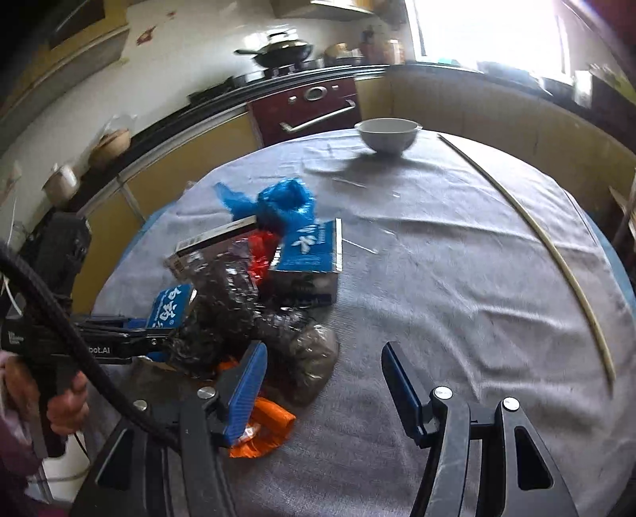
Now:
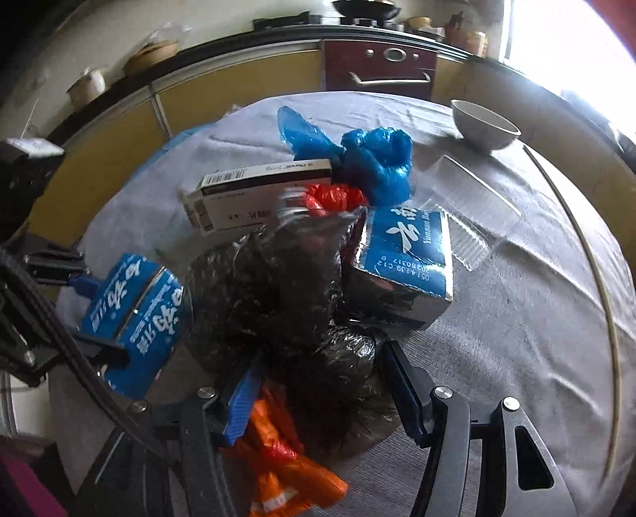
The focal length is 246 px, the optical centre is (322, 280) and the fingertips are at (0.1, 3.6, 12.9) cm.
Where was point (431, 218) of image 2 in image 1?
[327, 226]
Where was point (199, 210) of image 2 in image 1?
[178, 268]
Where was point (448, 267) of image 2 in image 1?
[338, 251]
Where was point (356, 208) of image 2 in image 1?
[271, 241]
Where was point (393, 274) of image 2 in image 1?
[295, 267]
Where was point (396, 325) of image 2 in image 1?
[315, 302]
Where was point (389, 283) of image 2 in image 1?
[292, 273]
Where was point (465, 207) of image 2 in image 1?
[374, 208]
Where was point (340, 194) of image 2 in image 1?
[256, 238]
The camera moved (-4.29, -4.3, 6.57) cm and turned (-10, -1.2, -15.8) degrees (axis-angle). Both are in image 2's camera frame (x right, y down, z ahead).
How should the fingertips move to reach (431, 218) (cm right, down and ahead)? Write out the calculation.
Same point in image 1: (327, 226)
Lens distortion: too large to triangulate
Depth ≈ 14.2 cm
Right of the camera ≈ 7.0 cm
Down from the camera ≈ -4.0 cm
Offset = (right, down, depth) - fingertips = (7.0, -4.0, 14.2) - (0.1, 3.6, 12.9) = (6.9, -7.6, 1.3) cm
If I closed now, would that point be between the fingertips? no
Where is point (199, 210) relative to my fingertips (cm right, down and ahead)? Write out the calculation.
Same point in image 1: (178, 268)
Lens distortion: significant, but it mostly cancels in the depth
Without the rotation = (178, 268) rotated by (10, 1.2, 15.8) degrees = (194, 185)
Parallax in y = 185 - 210 = -25 px
Pixels from centre = 185 - 280 = -95 px
Depth = (focal length * move down - pixels from centre * move ahead) / parallax = (246 * (-4.3) - (-95) * 6.57) / (-25) = (-1057.8 - (-624.15)) / (-25) = -433.65 / (-25) = 17.3 cm
Right of the camera ≈ -9.8 cm
Down from the camera ≈ -5.6 cm
Offset = (right, down, depth) - fingertips = (-9.8, -5.6, 17.3) - (0.1, 3.6, 12.9) = (-9.9, -9.2, 4.4) cm
If I closed now, would that point be between the fingertips? no
